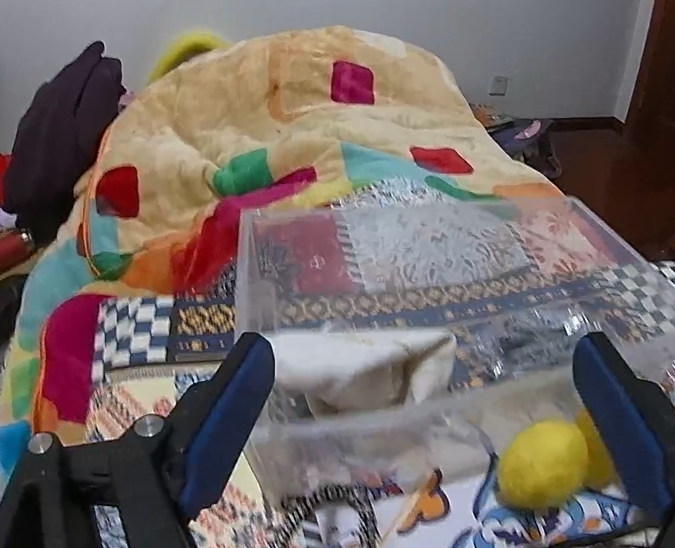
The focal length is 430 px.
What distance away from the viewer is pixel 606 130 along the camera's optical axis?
1.963 m

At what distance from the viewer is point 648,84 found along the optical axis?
1631 mm

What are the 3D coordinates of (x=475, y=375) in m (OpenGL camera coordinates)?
(0.080, -0.062, -0.244)

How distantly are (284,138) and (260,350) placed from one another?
576mm

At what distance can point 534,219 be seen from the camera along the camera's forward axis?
0.338 meters

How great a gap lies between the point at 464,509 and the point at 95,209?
0.638 meters

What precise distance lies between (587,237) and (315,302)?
214 mm

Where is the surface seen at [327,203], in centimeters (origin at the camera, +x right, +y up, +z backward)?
(-1.1, 6.8, -42.0)

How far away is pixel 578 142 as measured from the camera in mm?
1858

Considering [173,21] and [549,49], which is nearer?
[173,21]

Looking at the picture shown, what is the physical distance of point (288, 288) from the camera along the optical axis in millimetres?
314

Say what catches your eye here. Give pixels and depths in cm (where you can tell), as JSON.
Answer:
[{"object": "colourful quilt", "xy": [298, 135], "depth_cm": 62.5}, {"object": "clear plastic bin", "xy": [256, 275]}, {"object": "yellow ball", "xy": [543, 463], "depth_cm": 16.8}, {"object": "black-and-white cord", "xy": [319, 540]}, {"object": "cream cloth", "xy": [368, 372], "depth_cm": 19.3}]

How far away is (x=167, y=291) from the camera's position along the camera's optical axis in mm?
494

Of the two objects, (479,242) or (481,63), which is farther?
(481,63)

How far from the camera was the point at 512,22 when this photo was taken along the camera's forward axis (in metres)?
1.497

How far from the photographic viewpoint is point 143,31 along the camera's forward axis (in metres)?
1.243

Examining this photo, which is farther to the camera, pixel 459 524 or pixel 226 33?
pixel 226 33

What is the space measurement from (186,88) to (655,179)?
201.5cm
